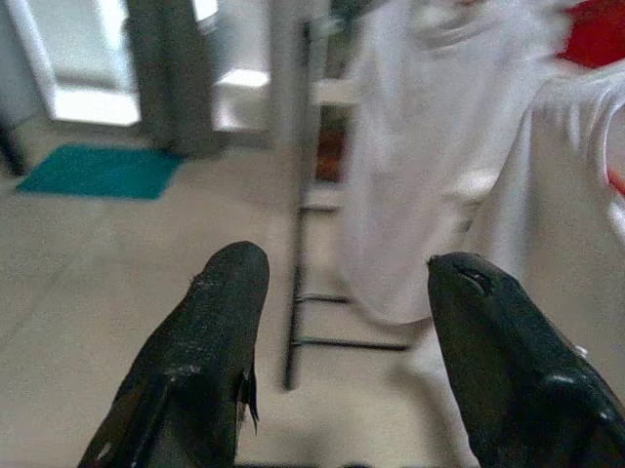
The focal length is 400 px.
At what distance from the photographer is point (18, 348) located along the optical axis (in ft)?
2.99

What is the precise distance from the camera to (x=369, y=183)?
0.76 metres

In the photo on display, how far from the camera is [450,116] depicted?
21.73 inches

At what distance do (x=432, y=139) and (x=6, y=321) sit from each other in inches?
41.80

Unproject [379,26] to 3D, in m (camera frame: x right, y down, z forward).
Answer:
(0.096, -0.303, 0.579)

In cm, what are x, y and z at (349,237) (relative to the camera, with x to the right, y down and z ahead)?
(7.6, 1.2, 86.4)

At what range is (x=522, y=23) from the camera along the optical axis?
1.534 ft

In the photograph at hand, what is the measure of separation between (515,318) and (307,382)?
88.0 cm

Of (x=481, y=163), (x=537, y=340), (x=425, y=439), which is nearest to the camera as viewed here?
(x=537, y=340)

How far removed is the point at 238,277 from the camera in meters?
0.08

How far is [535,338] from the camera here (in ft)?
0.20

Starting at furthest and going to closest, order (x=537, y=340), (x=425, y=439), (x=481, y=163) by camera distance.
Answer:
1. (x=425, y=439)
2. (x=481, y=163)
3. (x=537, y=340)

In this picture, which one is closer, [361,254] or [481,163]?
[481,163]

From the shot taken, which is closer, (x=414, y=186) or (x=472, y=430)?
(x=472, y=430)

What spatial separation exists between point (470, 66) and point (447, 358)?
51.3 centimetres

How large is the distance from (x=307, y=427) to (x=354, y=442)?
102 millimetres

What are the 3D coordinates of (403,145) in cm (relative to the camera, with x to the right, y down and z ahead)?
(14.9, -14.4, 65.6)

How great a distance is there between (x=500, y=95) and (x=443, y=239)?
254 mm

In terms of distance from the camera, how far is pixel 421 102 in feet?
1.95

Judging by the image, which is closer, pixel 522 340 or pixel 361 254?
pixel 522 340

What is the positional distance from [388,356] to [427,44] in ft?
2.23

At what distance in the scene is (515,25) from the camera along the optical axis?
458 millimetres

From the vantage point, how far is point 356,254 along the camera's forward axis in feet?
2.85
